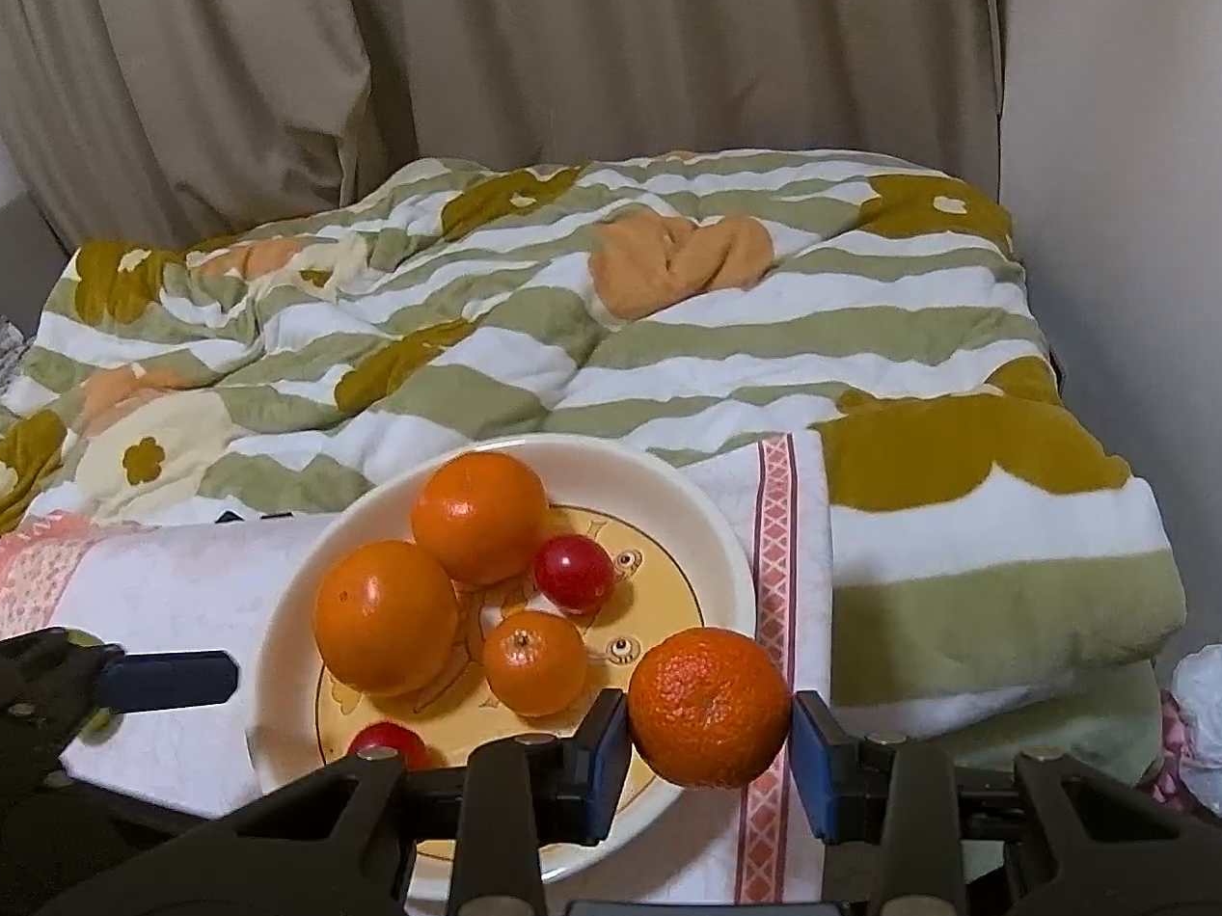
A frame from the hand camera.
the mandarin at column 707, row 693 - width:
3.0 centimetres
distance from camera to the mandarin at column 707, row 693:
12.9 centimetres
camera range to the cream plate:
28.4 centimetres
